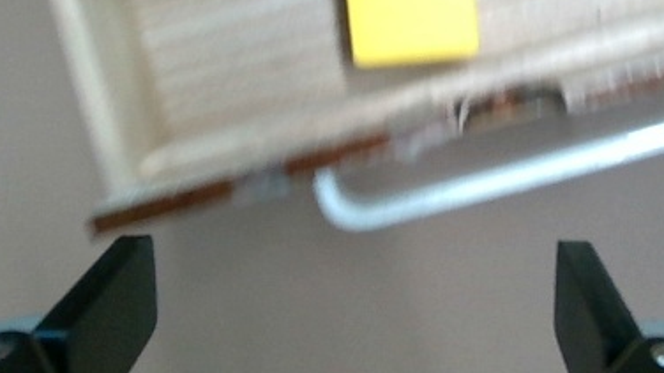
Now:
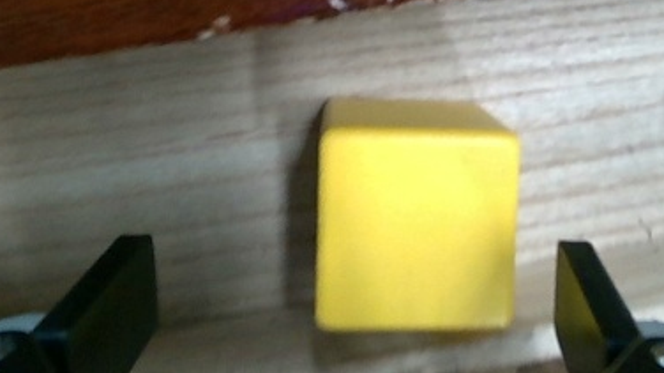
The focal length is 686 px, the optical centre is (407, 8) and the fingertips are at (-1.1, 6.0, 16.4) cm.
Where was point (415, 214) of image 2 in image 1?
out of view
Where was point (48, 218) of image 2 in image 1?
[190, 47]
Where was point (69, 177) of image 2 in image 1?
[199, 19]
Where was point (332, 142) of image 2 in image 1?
out of view
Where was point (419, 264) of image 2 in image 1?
[413, 15]
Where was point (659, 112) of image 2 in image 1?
out of view
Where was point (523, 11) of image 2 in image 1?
out of view
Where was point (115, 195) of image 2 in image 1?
[229, 27]
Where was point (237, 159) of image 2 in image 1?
out of view
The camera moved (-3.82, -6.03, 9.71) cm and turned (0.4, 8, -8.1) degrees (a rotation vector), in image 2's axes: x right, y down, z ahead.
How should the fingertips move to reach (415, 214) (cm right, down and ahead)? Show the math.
Same point in image 1: out of view, so can't triangulate
Estimated depth ≈ 16.8 cm
Right of the camera = (x - centre x) × depth / focal length = (415 - 407) × 16.8 / 686 = 0.2 cm
Down from the camera = (y - centre y) × depth / focal length = (214 - 8) × 16.8 / 686 = 5.0 cm
Offset = (right, down, depth) - fingertips = (0.2, 5.0, 16.8) - (-1.1, 6.0, 16.4) = (1.3, -1.0, 0.4) cm
Between the fingers? maybe
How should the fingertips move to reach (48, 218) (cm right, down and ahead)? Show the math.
Same point in image 1: (190, 47)
Lens distortion: small
Corrected for the turn = (190, 47) rotated by (-0.4, -8, 8.1) degrees = (75, 14)
Parallax in y = 14 - 218 = -204 px
Pixels from centre = 14 - 8 = 6 px
Depth = (focal length × move down - pixels from centre × move ahead) / parallax = (686 × (-6.03) - 6 × 9.71) / (-204) = (-4136.58 - 58.26) / (-204) = -4194.84 / (-204) = 20.6 cm
Right of the camera ≈ -10.9 cm
Down from the camera ≈ 6.4 cm
Offset = (right, down, depth) - fingertips = (-10.9, 6.4, 20.6) - (-1.1, 6.0, 16.4) = (-9.8, 0.4, 4.2) cm
Between the fingers? no
